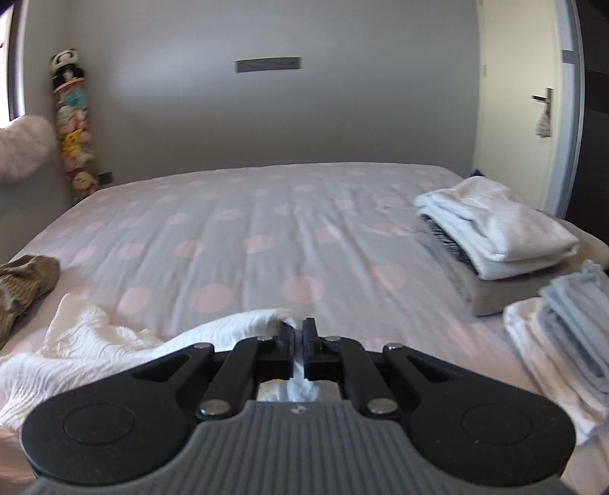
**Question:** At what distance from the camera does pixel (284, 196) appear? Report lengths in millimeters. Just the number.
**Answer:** 849

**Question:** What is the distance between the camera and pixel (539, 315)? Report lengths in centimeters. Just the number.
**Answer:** 28.3

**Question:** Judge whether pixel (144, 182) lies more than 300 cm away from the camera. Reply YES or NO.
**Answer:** NO.

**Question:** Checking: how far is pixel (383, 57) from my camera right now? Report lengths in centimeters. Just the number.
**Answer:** 158.8

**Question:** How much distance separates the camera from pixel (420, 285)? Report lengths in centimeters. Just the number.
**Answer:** 46.4

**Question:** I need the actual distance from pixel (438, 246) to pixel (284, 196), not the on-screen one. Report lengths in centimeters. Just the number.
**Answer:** 49.4

